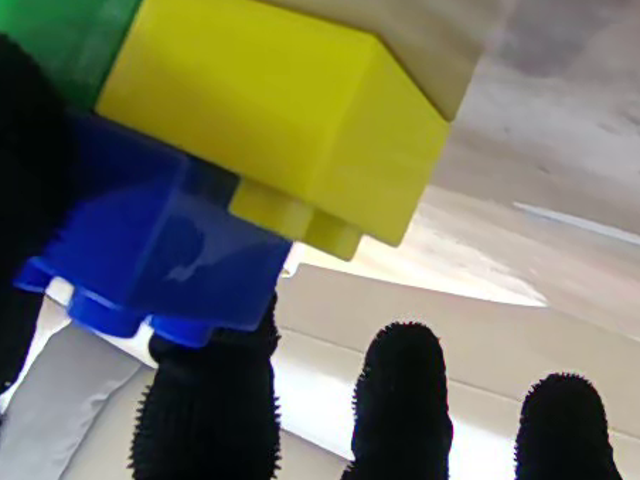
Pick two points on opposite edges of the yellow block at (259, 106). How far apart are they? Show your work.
True span ~ 4.0 cm
Endpoints: (122, 49), (427, 177)
Span in the image = sqrt((427 - 122)**2 + (177 - 49)**2) = 331 px
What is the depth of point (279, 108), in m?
0.08
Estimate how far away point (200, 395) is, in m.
0.12
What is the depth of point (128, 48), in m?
0.09
